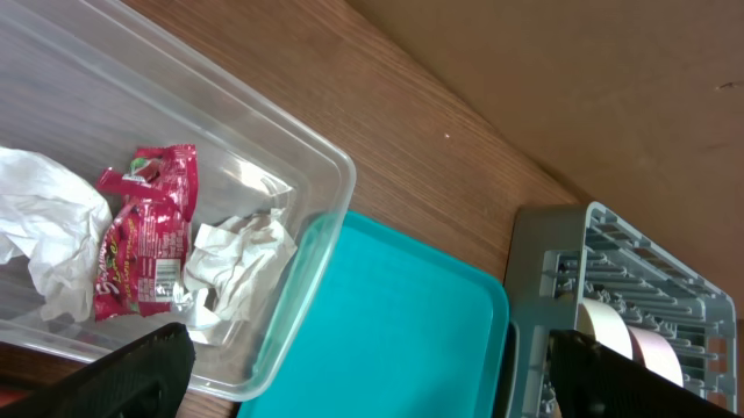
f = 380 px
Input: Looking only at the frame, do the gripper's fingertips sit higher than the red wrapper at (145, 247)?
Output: no
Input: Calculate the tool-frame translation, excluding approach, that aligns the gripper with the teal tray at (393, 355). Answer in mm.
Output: 22 millimeters to the right, then 251 millimeters down
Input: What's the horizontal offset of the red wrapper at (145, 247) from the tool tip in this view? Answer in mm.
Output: 173 millimeters to the left
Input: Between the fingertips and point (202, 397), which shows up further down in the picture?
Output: point (202, 397)
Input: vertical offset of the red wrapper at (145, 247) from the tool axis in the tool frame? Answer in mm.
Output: 79 millimeters down
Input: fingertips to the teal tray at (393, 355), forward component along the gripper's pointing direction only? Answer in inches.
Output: about 9.0 inches
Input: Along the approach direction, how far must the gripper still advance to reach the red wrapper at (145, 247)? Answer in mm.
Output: about 173 millimeters
